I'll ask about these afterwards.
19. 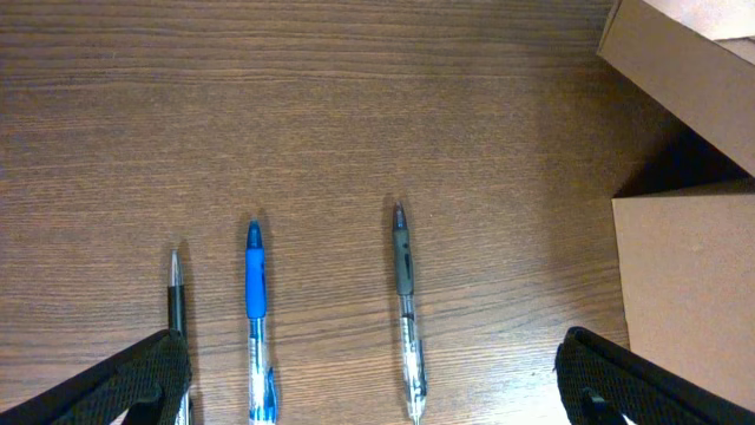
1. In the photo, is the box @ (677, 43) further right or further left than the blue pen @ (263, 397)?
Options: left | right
right
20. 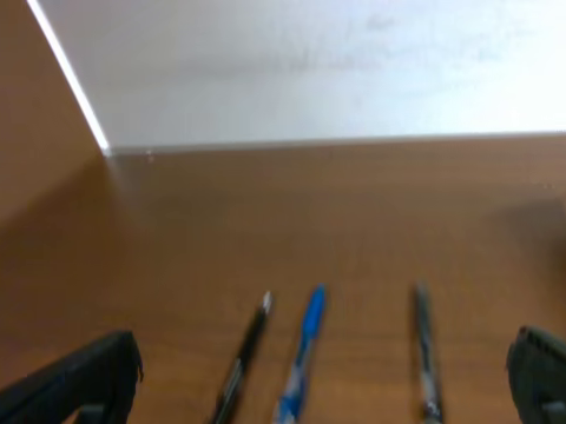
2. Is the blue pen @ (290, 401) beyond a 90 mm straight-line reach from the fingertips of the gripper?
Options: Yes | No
Yes
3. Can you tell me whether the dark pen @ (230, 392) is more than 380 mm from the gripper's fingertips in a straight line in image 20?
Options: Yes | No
No
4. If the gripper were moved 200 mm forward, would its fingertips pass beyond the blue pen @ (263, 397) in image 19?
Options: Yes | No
Yes
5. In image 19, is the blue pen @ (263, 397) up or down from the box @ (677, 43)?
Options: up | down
down
